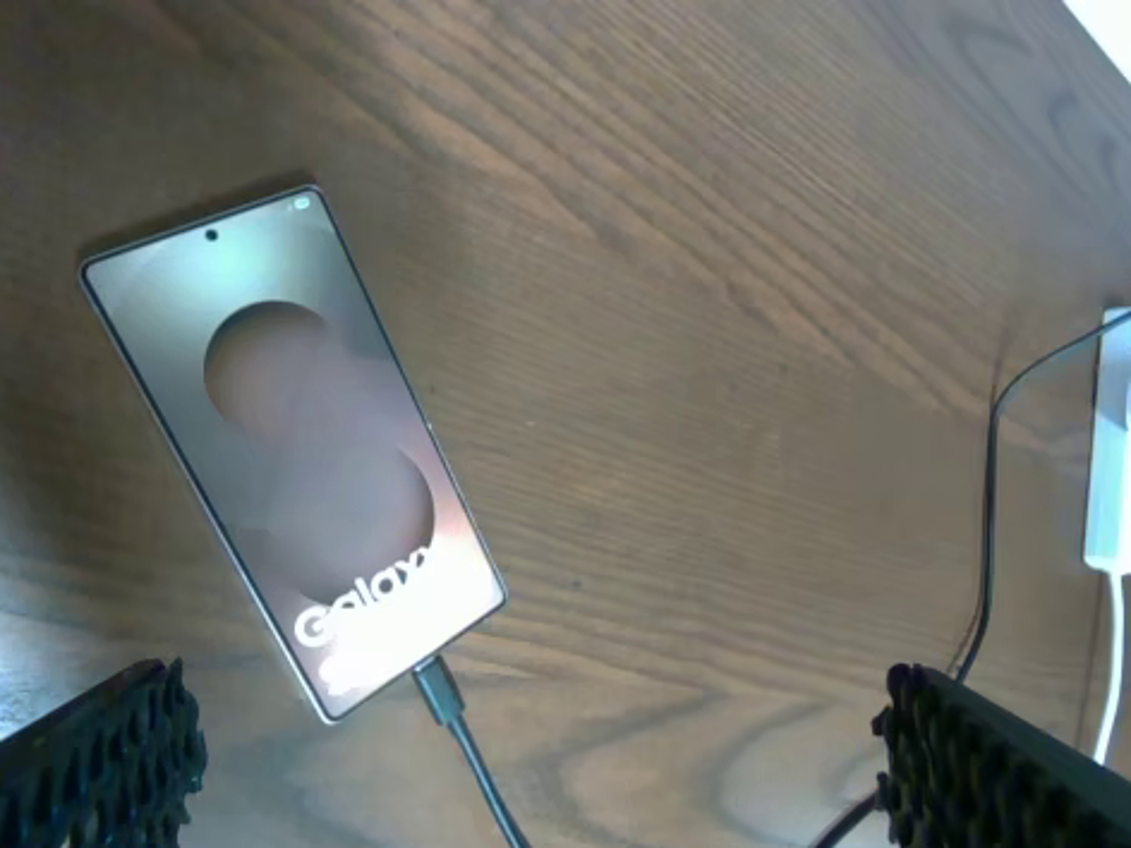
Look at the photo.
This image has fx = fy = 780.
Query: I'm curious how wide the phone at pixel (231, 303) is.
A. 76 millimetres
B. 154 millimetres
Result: A. 76 millimetres
